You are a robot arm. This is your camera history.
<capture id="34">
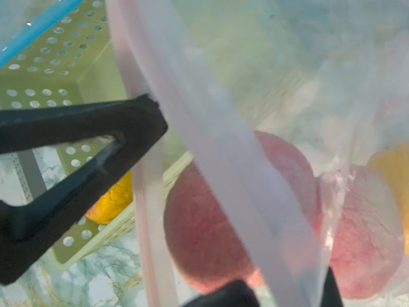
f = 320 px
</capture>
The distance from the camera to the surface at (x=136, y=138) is 13.2cm.
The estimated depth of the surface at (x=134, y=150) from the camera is 13.4cm.
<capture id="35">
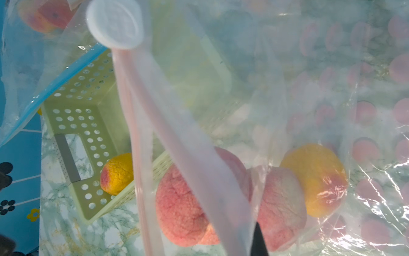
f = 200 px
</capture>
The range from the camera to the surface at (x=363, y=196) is 20.2cm.
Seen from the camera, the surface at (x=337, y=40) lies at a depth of 21.1cm.
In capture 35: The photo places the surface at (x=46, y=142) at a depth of 53.9cm.
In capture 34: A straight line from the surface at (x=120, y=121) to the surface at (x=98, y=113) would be 0.7cm long.
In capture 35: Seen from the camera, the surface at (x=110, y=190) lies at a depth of 34.5cm.
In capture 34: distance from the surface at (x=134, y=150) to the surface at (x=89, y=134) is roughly 1.6cm
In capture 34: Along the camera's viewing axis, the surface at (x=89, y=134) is 12.4cm out.
